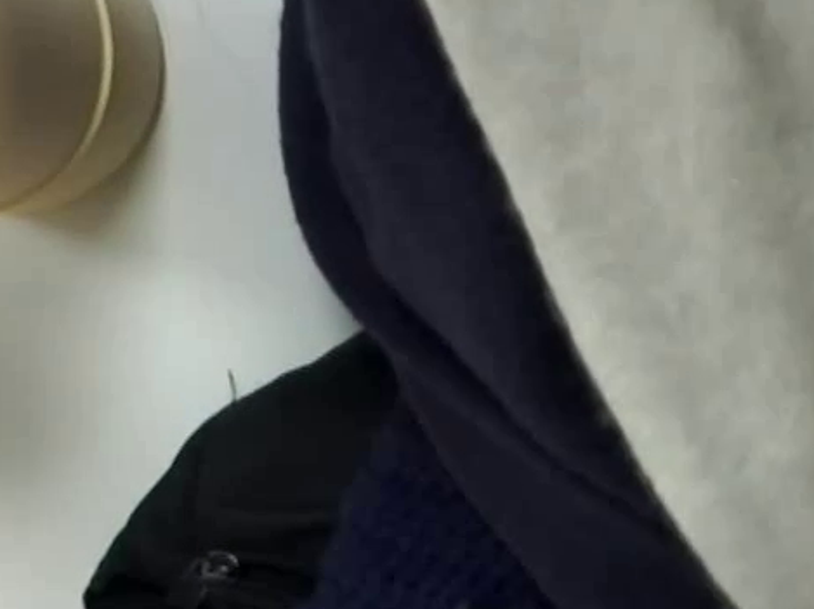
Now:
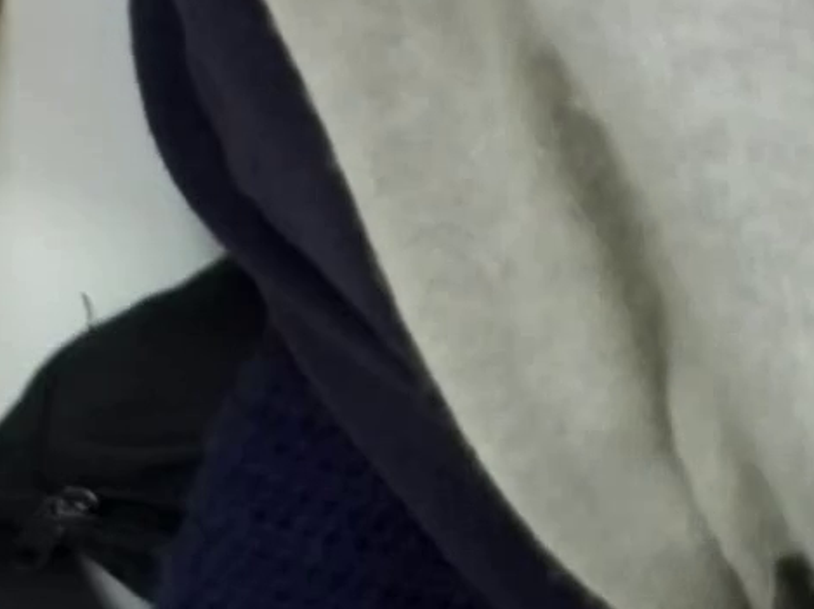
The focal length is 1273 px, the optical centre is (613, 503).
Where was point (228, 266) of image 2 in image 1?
[363, 343]
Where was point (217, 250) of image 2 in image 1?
[354, 328]
